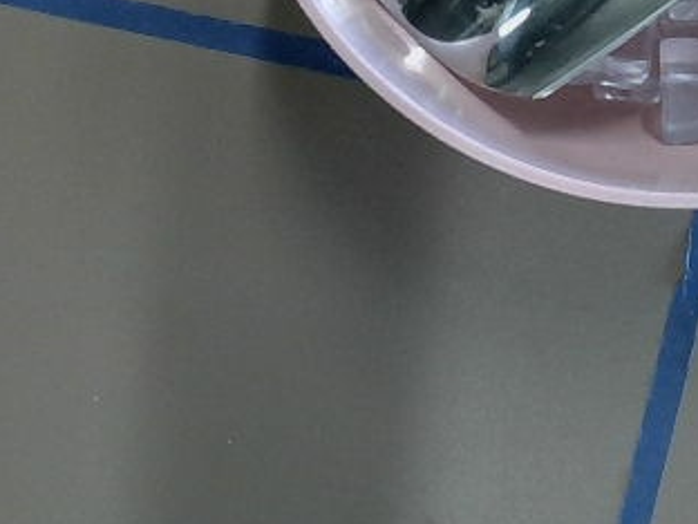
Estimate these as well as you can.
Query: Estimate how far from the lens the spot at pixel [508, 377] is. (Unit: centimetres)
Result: Looks like 32.9 cm.
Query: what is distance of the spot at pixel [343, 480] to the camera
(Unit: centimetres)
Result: That's 34.3 cm.
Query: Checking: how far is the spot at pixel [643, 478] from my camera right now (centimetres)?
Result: Around 32.6 cm.
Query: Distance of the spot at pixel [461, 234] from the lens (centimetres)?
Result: It's about 32.5 cm away.
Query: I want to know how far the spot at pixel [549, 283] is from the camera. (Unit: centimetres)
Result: Roughly 32.3 cm.
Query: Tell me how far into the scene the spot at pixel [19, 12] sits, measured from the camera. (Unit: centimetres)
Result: 33.9 cm or so.
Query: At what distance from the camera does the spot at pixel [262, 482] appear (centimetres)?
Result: I'd estimate 34.7 cm.
